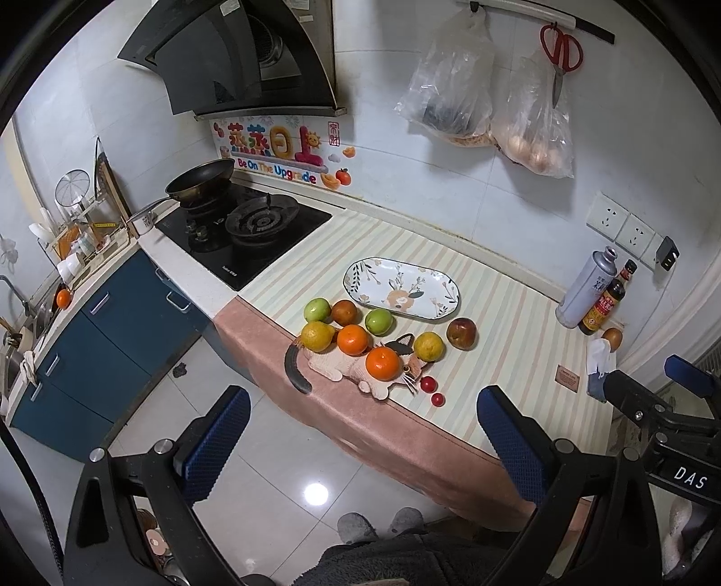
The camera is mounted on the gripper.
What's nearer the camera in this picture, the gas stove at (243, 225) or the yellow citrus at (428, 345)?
That would be the yellow citrus.
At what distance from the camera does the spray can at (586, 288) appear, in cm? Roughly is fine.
Somewhere near 50 cm.
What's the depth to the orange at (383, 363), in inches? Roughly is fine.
Close to 20 in.
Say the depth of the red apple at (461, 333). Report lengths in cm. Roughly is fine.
Approximately 54 cm.
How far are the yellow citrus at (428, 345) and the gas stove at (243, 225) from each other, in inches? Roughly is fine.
Roughly 27 in.
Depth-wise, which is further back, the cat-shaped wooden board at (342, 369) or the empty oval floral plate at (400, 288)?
The empty oval floral plate is the more distant one.
